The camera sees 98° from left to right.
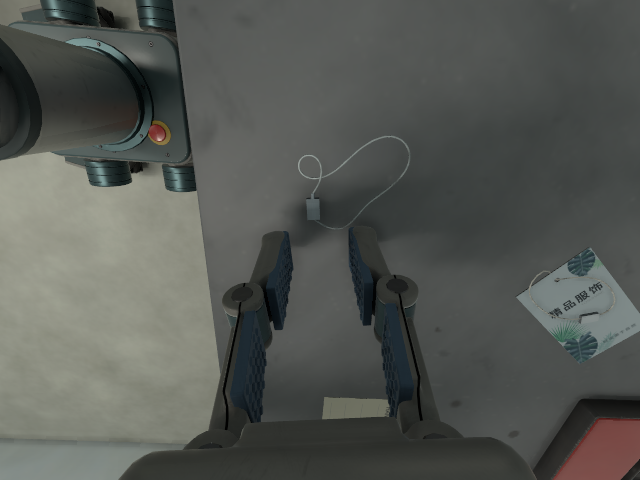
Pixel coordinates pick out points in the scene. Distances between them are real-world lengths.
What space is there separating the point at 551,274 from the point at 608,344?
0.085 m

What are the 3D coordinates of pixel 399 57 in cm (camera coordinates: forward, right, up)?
(12.8, 3.6, 8.4)

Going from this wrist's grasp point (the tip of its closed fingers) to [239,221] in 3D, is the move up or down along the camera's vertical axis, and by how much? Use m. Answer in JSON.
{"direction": "up", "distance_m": 0.023}

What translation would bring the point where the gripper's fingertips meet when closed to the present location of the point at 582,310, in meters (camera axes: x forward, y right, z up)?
(0.052, 0.177, -0.035)

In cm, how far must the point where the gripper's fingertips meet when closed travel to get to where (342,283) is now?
4.8

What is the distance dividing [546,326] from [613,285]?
4.6 cm

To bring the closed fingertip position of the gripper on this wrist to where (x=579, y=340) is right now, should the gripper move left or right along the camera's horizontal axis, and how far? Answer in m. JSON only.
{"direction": "right", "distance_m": 0.185}

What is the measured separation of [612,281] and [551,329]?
4.7 centimetres

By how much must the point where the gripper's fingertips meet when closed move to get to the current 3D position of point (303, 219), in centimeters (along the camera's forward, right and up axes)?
(2.5, -1.0, 2.4)

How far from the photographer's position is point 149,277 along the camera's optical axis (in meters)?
1.182

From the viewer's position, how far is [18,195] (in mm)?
1032

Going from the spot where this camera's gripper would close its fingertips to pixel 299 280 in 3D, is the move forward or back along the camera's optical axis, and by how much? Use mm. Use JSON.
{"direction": "forward", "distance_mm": 42}

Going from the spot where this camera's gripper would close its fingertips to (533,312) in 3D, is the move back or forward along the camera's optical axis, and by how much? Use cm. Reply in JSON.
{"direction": "forward", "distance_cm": 5.2}

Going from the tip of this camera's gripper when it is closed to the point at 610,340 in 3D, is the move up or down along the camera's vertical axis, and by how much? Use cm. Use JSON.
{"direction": "down", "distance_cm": 6.0}

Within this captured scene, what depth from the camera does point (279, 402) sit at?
0.226 meters

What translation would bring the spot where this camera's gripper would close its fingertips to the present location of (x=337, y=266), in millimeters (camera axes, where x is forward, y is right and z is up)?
(38, 11, -4)

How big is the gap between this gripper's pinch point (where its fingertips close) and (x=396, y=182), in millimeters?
61

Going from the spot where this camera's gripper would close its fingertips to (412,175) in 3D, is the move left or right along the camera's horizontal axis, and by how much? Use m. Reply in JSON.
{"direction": "right", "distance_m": 0.050}

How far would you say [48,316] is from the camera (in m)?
1.267

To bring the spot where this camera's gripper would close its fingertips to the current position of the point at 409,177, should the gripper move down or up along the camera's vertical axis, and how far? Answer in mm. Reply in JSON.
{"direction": "up", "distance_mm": 46}
